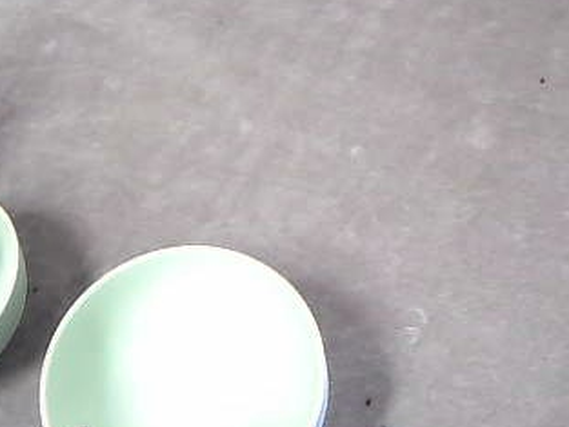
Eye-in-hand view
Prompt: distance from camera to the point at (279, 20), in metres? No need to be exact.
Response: 0.59 metres, roughly.

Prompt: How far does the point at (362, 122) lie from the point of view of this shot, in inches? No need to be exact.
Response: It's 21 inches away.

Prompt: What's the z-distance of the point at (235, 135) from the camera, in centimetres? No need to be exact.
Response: Maybe 54 centimetres.

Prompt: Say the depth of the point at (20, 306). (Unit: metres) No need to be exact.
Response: Its depth is about 0.46 metres.

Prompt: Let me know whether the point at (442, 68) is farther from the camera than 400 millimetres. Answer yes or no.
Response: Yes.

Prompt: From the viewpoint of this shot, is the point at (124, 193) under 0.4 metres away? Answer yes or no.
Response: No.

